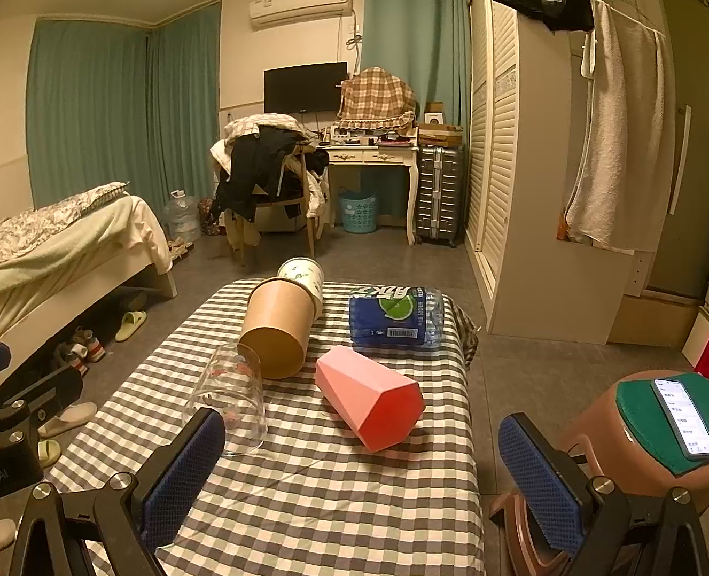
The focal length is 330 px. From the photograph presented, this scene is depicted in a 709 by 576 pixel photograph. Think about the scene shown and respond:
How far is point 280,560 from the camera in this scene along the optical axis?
0.17 metres

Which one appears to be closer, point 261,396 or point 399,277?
point 261,396

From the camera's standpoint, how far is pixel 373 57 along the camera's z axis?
7.394 ft

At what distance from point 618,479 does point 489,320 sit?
3.636 feet

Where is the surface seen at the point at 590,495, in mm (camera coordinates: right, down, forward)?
(59, 50, 53)

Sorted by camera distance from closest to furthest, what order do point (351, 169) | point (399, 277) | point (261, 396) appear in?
1. point (261, 396)
2. point (399, 277)
3. point (351, 169)

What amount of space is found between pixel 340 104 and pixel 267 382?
2.68m

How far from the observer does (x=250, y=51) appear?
2.42 m

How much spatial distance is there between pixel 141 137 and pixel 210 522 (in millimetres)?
3899

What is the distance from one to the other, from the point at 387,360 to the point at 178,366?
0.857ft

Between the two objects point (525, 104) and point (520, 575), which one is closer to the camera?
point (520, 575)

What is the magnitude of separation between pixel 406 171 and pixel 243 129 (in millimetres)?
1337

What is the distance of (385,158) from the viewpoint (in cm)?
219.3

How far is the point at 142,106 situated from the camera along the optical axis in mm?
2655

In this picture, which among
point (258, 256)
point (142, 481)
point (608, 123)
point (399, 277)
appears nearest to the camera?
point (142, 481)

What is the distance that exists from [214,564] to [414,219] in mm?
2393

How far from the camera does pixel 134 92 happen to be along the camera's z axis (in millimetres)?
2471

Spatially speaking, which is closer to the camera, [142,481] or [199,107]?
[142,481]

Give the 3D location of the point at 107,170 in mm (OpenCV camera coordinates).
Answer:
(-2427, -1226, 2423)

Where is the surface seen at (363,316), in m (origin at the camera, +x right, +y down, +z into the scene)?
(0.011, 0.033, 0.386)

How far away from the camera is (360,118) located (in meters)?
2.33

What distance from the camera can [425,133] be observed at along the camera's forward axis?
215.2 cm

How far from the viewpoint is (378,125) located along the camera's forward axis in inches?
90.61
